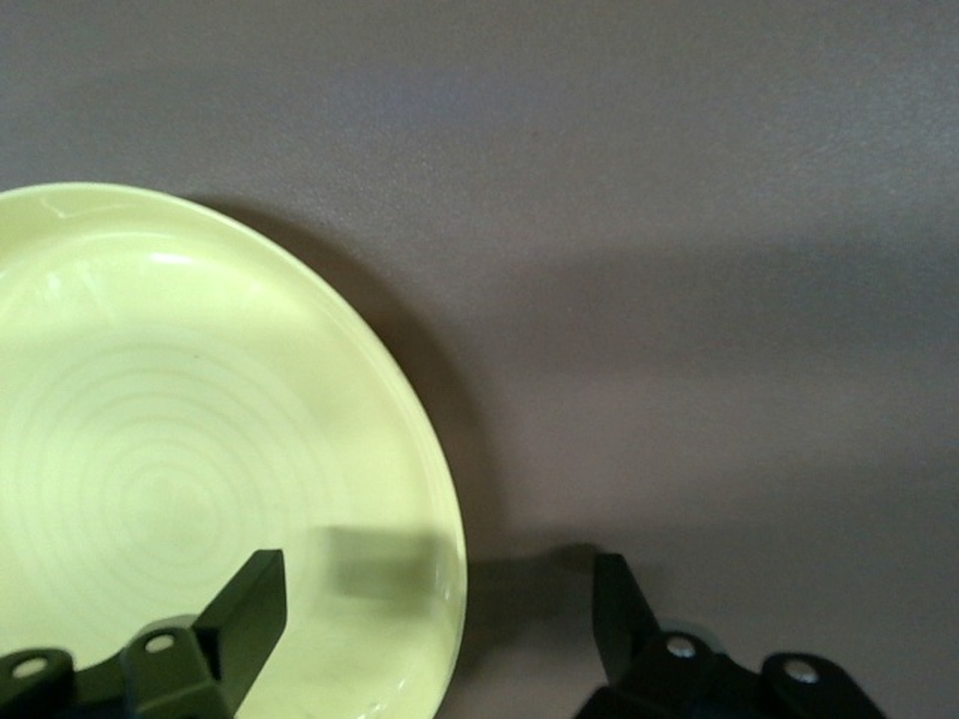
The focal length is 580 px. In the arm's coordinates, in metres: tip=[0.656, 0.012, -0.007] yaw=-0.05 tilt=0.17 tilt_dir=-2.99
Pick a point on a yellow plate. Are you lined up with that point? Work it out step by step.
Yellow plate: pixel (204, 411)
Spot straight below the gripper: (445, 572)
Gap right in the image ≈ -0.062 m
Gap up in the image ≈ 0.048 m
Image right, in the arm's axes = (cos(yaw), sin(yaw)) = (cos(-0.05), sin(-0.05)) = (0.999, -0.050)
Image up, in the arm's axes = (-sin(yaw), cos(yaw)) = (0.050, 0.999)
Move = gap right × image right + gap up × image up = -0.062 × (0.999, -0.050) + 0.048 × (0.050, 0.999) = (-0.060, 0.051) m
Target = tip + move = (0.656, 0.012) + (-0.060, 0.051) = (0.596, 0.063) m
Length of the move = √((-0.060)² + 0.051²) = 0.079 m
Lined up (within 0.02 m)? 0.079 ≥ 0.02, so no
